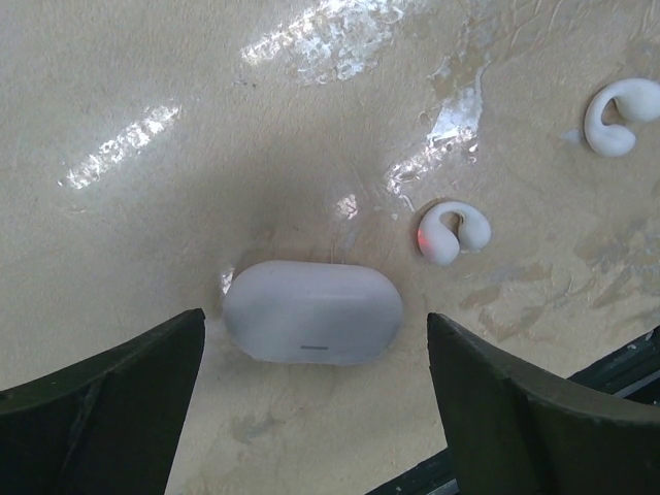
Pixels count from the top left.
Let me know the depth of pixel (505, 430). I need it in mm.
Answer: 81 mm
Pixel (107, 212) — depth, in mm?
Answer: 145 mm
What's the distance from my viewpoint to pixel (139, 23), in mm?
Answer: 127 mm
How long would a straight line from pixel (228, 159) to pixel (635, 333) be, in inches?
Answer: 8.0 in
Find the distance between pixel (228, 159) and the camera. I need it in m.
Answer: 0.144 m
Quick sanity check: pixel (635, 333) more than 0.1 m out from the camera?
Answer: yes
